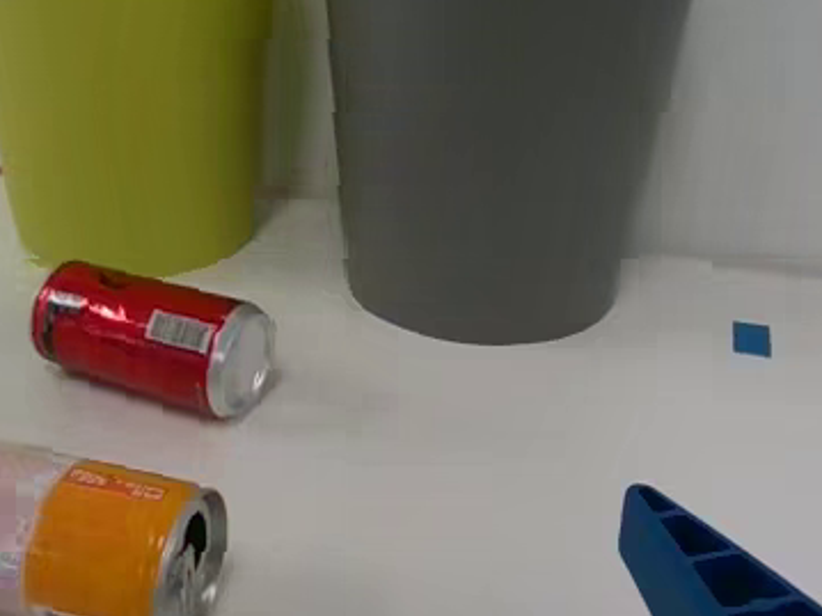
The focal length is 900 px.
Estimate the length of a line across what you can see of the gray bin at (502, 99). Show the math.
True span ≈ 16.3 cm
Endpoints: (336, 105), (659, 114)
Apparent span = sqrt((659 - 336)^2 + (114 - 105)^2) = 323 px
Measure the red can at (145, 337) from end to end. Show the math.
True span ≈ 11.5 cm
Endpoints: (33, 308), (272, 370)
Apparent span = sqrt((272 - 33)^2 + (370 - 308)^2) = 247 px
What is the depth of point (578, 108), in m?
0.415
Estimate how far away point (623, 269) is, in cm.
56.4
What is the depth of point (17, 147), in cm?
52.4
